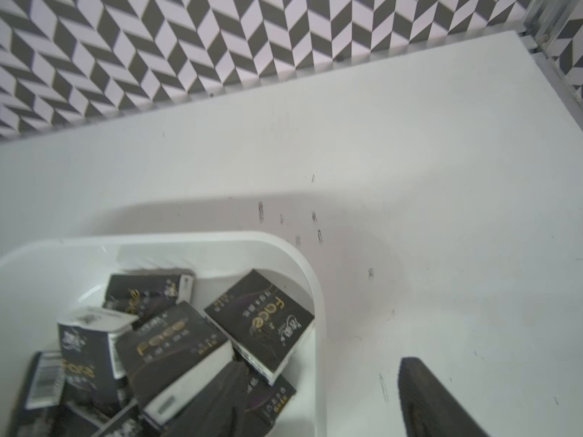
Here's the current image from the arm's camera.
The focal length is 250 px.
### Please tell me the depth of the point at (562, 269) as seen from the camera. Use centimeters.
The point at (562, 269) sits about 18.1 cm away.

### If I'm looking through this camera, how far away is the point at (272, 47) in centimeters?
I'd say 29.5 cm.

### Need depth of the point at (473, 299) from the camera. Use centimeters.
Depth: 18.2 cm.

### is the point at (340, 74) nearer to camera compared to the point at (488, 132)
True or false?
false

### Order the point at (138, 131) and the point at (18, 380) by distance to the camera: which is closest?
the point at (18, 380)

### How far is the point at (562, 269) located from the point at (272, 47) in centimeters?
Looks like 34.3 cm.

